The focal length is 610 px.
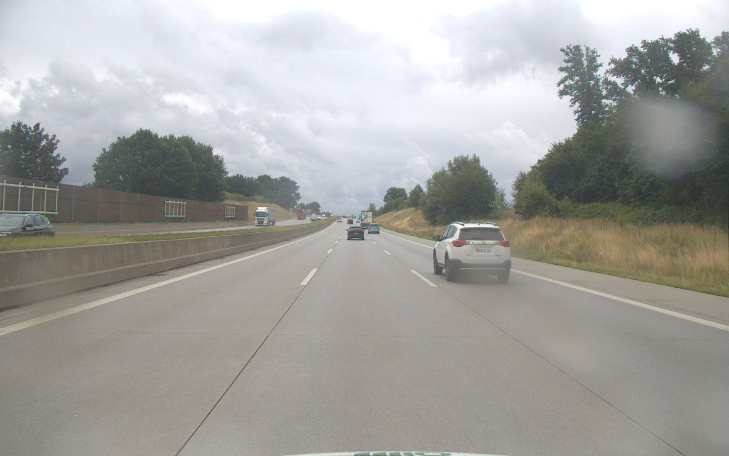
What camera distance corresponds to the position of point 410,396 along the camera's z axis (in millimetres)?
5573

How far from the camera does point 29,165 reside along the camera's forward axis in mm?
57045

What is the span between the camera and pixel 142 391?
5663 mm

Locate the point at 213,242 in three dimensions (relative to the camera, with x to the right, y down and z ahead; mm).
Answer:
(-7131, 796, 27903)

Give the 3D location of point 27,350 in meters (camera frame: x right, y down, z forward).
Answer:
(-4.12, 1.44, 7.35)

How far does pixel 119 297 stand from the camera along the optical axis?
1281cm

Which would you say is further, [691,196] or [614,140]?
[614,140]

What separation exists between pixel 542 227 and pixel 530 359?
48.0 metres

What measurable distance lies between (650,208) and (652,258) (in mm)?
35004

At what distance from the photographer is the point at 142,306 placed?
11482 mm

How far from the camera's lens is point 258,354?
24.1 feet

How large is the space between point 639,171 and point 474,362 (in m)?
63.6

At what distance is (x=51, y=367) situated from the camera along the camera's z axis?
257 inches

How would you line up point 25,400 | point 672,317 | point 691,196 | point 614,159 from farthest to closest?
point 614,159 > point 691,196 > point 672,317 > point 25,400

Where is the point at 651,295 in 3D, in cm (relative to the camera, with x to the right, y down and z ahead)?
(669, 162, 1458)

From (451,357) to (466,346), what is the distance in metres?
0.78

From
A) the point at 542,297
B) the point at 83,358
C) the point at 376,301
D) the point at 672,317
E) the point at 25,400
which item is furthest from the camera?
the point at 542,297

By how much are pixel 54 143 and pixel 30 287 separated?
5320 cm

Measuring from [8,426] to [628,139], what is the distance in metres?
77.6

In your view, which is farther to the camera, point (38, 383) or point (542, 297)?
point (542, 297)

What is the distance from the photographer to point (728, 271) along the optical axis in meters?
21.2

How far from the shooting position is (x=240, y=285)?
15.6m
